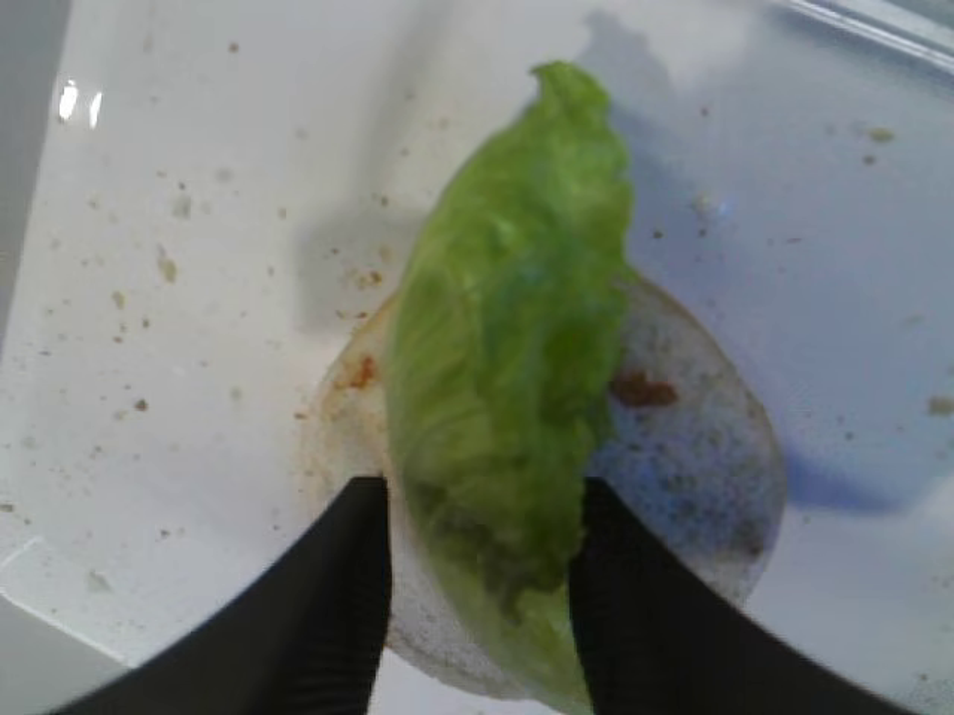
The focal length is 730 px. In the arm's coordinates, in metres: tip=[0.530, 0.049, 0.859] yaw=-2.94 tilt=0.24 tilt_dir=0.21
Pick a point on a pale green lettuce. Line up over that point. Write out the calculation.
Pale green lettuce: pixel (504, 349)
Going straight down, the gripper lands at: (480, 536)
Gap right in the picture ≈ 0.004 m
Gap up in the picture ≈ 0.036 m
Picture right, in the arm's axes = (cos(yaw), sin(yaw)) = (cos(-2.94), sin(-2.94)) = (-0.980, -0.200)
Picture up, in the arm's axes = (-sin(yaw), cos(yaw)) = (0.200, -0.980)
Move = gap right * picture right + gap up * picture up = 0.004 * (-0.980, -0.200) + 0.036 * (0.200, -0.980) = (0.003, -0.036) m
Target = tip + move = (0.530, 0.049) + (0.003, -0.036) = (0.533, 0.013) m
Length of the move = sqrt(0.003^2 + (-0.036)^2) = 0.036 m
Lined up to begin with (within 0.02 m)? 0.036 >= 0.02, so no
